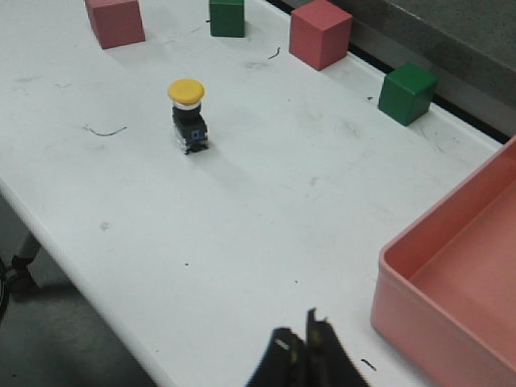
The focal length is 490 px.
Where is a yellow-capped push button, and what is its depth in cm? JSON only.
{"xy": [184, 90], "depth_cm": 51.7}
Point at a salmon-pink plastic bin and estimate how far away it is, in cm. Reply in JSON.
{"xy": [496, 290], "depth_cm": 47.7}
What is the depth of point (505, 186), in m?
0.55
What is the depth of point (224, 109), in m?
0.62
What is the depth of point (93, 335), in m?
1.23
